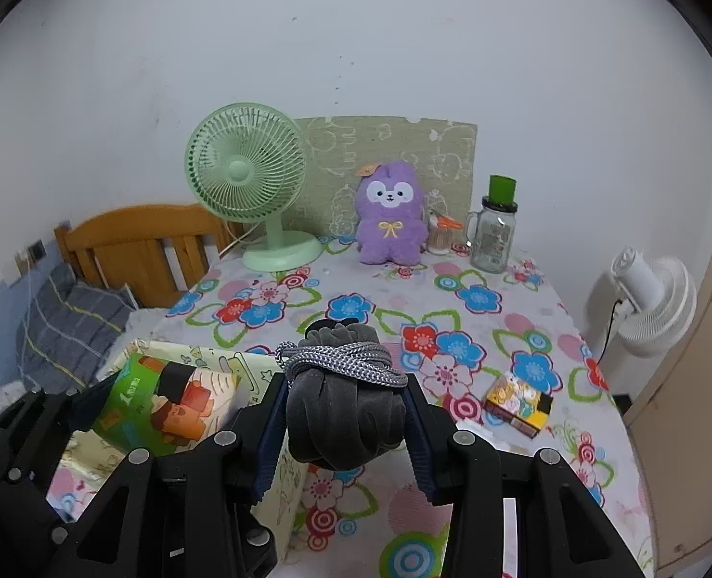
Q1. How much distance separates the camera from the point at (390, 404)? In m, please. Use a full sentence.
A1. Looking through the camera, the point at (390, 404) is about 0.098 meters away.

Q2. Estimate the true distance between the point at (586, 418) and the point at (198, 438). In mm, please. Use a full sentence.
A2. Between the point at (586, 418) and the point at (198, 438), the distance is 395 millimeters.

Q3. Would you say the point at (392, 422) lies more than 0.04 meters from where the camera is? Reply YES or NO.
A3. YES

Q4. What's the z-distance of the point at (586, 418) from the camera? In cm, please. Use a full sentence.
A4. The distance between the lens and the point at (586, 418) is 25.6 centimeters.

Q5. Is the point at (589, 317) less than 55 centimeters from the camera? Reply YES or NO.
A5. NO

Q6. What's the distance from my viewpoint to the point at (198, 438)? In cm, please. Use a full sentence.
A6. Seen from the camera, the point at (198, 438) lies at a depth of 10.1 centimeters.

